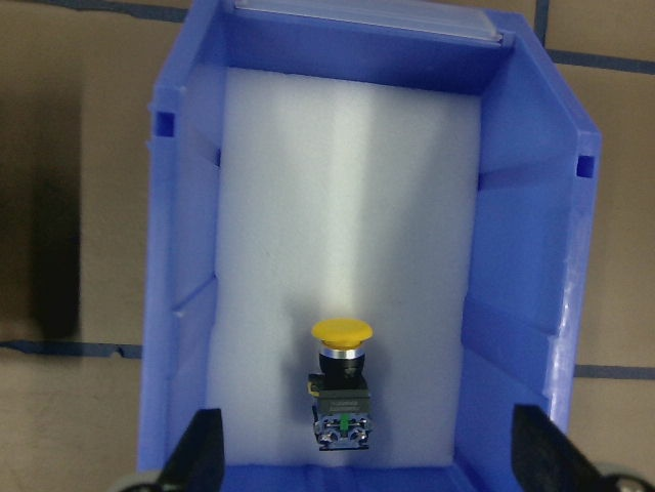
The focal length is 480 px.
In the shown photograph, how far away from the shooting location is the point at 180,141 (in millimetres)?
205

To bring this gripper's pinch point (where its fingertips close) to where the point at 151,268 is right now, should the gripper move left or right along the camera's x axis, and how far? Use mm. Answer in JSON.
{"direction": "left", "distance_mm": 89}

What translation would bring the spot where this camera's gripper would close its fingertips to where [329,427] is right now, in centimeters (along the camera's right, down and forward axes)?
(-1.2, 5.5, 13.5)

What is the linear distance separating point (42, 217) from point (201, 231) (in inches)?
5.81

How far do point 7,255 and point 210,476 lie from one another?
0.934 feet

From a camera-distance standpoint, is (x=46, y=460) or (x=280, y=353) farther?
(x=46, y=460)

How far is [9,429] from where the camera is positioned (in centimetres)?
34.0

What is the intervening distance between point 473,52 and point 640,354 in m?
0.27

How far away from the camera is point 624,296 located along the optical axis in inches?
14.69

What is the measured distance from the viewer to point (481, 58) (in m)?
0.29

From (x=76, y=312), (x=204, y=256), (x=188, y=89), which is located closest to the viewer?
(x=188, y=89)

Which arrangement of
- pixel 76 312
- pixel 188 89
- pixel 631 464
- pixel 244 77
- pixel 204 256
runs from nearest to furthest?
pixel 188 89
pixel 204 256
pixel 244 77
pixel 76 312
pixel 631 464

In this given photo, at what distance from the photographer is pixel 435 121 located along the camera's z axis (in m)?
0.32

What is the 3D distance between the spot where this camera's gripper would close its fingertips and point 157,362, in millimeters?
101

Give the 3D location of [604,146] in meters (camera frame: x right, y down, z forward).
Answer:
(0.211, -0.077, 0.365)

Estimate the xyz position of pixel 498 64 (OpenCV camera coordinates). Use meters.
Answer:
(0.106, -0.114, 0.297)

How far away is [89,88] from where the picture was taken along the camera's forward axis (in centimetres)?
33.0

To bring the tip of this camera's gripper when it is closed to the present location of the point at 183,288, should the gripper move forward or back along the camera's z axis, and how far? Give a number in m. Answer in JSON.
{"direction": "forward", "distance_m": 0.071}

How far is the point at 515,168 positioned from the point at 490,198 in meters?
0.03

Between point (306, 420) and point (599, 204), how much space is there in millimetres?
274

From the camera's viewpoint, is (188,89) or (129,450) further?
(129,450)

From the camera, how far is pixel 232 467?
321 millimetres

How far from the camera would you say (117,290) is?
13.41 inches

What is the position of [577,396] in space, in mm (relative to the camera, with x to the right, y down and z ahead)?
(196, 118, 375)

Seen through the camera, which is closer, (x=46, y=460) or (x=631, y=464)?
(x=46, y=460)

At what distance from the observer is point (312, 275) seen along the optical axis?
1.050 ft

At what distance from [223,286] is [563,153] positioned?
0.705 feet
